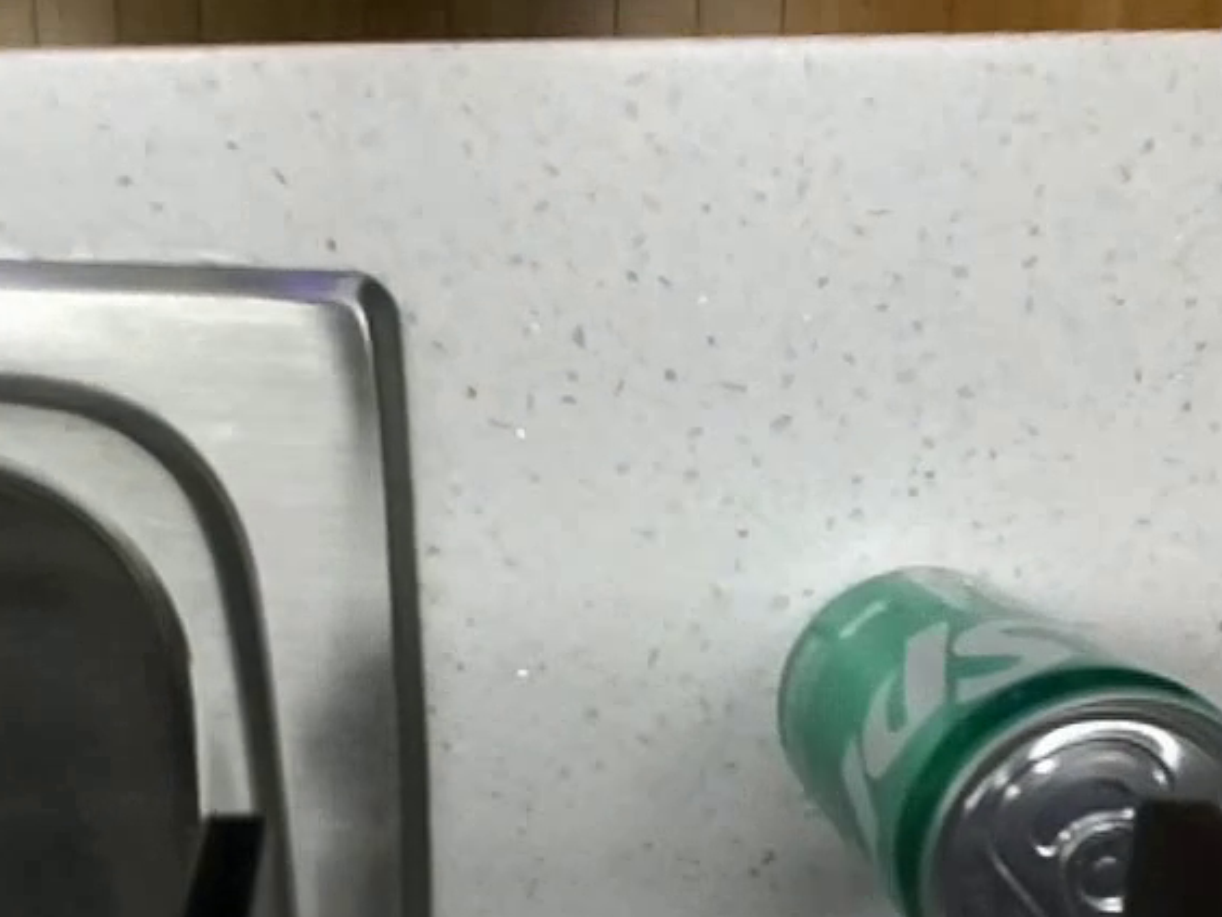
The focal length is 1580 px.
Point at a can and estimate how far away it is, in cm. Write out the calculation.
Position in the image: (1015, 792)
Edges: (896, 905), (1121, 661)
Apparent size = sqrt((1121 - 896)^2 + (905 - 661)^2) = 332 px
Real size: about 5.0 cm
Depth = focal length * real size / apparent size = 1580 * 5.0 / 332 = 23.8 cm
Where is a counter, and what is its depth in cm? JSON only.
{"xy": [648, 360], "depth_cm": 31.8}
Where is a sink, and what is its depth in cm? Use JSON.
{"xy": [313, 491], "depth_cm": 32.3}
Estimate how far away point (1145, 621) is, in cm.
32.9
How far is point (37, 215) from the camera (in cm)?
31.5
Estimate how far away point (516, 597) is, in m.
0.33
